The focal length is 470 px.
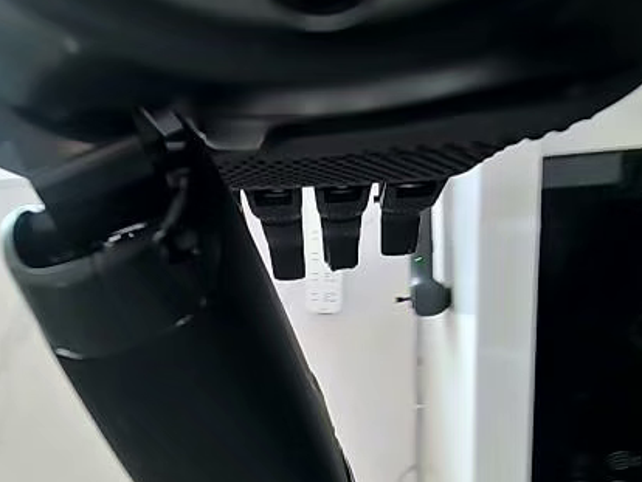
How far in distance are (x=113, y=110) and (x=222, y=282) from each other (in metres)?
0.02

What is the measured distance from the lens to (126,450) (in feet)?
0.19

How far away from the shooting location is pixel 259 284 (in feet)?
0.22

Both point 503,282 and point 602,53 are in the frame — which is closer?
point 602,53

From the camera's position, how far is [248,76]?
2.06 inches

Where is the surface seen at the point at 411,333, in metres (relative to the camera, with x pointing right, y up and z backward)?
(0.170, -0.177, -0.875)

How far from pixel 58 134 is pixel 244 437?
4.5 centimetres

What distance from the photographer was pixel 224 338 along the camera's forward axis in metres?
0.06

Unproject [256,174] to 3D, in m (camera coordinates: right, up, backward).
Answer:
(-0.011, 0.011, -0.080)

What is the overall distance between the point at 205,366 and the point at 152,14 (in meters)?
0.04

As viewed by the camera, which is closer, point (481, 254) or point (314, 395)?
point (314, 395)

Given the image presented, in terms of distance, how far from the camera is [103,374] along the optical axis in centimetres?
5.5

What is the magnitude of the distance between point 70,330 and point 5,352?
109.1 centimetres

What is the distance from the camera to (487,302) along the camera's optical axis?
0.34 meters

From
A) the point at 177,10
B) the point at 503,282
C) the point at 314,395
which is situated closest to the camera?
the point at 177,10

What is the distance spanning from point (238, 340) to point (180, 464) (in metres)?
0.02

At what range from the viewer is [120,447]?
60 millimetres

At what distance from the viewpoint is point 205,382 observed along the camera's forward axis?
58 mm

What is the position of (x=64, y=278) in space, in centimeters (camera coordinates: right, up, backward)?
(-3.0, -0.4, -5.1)

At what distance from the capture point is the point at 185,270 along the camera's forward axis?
56 mm

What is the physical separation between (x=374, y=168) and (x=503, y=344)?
0.979 feet

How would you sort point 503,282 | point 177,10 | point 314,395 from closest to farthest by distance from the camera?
point 177,10 < point 314,395 < point 503,282
